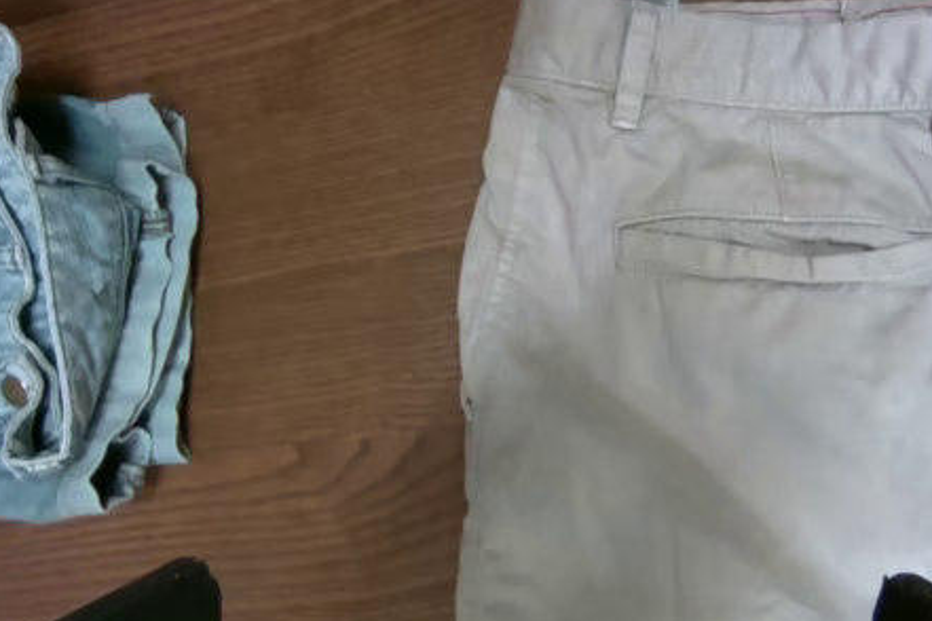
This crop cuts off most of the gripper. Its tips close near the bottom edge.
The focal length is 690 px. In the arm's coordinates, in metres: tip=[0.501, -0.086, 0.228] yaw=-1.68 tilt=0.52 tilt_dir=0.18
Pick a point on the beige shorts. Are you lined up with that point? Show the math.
Beige shorts: at (840, 298)
Spot straight below the gripper: (625, 447)
Offset right in the image ≈ 0.096 m
Offset up in the image ≈ 0.070 m
Image right, in the arm's axes = (cos(yaw), sin(yaw)) = (cos(-1.68), sin(-1.68)) = (-0.109, -0.994)
Image up, in the arm's axes = (-sin(yaw), cos(yaw)) = (0.994, -0.109)
Move = offset right * image right + offset up * image up = 0.096 * (-0.109, -0.994) + 0.070 * (0.994, -0.109) = (0.059, -0.103) m
New position = tip + move = (0.501, -0.086) + (0.059, -0.103) = (0.560, -0.189) m
Length of the move = sqrt(0.059^2 + (-0.103)^2) = 0.119 m
Lined up (within 0.02 m)? 0.119 >= 0.02, so no
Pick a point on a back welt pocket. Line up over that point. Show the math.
Back welt pocket: at (704, 246)
Spot straight below the gripper: (625, 447)
Offset right in the image ≈ 0.036 m
Offset up in the image ≈ 0.094 m
Image right, in the arm's axes = (cos(yaw), sin(yaw)) = (cos(-1.68), sin(-1.68)) = (-0.109, -0.994)
Image up, in the arm's axes = (-sin(yaw), cos(yaw)) = (0.994, -0.109)
Move = offset right * image right + offset up * image up = 0.036 * (-0.109, -0.994) + 0.094 * (0.994, -0.109) = (0.090, -0.046) m
New position = tip + move = (0.501, -0.086) + (0.090, -0.046) = (0.591, -0.132) m
Length of the move = sqrt(0.090^2 + (-0.046)^2) = 0.101 m
Already lined up (within 0.02 m)? 0.101 >= 0.02, so no
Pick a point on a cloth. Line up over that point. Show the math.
Cloth: at (32, 195)
Spot straight below the gripper: (625, 447)
Offset right in the image ≈ -0.263 m
Offset up in the image ≈ 0.111 m
Image right, in the arm's axes = (cos(yaw), sin(yaw)) = (cos(-1.68), sin(-1.68)) = (-0.109, -0.994)
Image up, in the arm's axes = (-sin(yaw), cos(yaw)) = (0.994, -0.109)
Move = offset right * image right + offset up * image up = -0.263 * (-0.109, -0.994) + 0.111 * (0.994, -0.109) = (0.139, 0.249) m
New position = tip + move = (0.501, -0.086) + (0.139, 0.249) = (0.640, 0.163) m
Length of the move = sqrt(0.139^2 + 0.249^2) = 0.285 m
Already lined up (within 0.02 m)? 0.285 >= 0.02, so no
